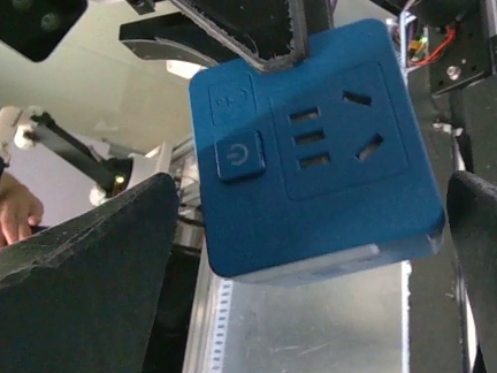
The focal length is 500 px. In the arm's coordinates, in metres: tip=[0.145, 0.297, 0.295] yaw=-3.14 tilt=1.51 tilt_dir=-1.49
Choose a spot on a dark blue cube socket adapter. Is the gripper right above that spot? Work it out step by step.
Dark blue cube socket adapter: at (323, 208)
Going straight down, the gripper lands at: (309, 179)
Offset right in the image ~ 0.020 m
Offset up in the image ~ -0.019 m
Image right, in the arm's axes = (cos(yaw), sin(yaw)) = (cos(-3.14), sin(-3.14)) = (-1.000, -0.002)
Image up, in the arm's axes = (-sin(yaw), cos(yaw)) = (0.002, -1.000)
Move = offset right * image right + offset up * image up = 0.020 * (-1.000, -0.002) + (-0.019) * (0.002, -1.000) = (-0.020, 0.019) m
New position = tip + move = (0.145, 0.297) + (-0.020, 0.019) = (0.125, 0.316) m
Length of the move = sqrt((-0.020)**2 + 0.019**2) = 0.028 m
Lined up (within 0.02 m)? 0.028 >= 0.02, so no
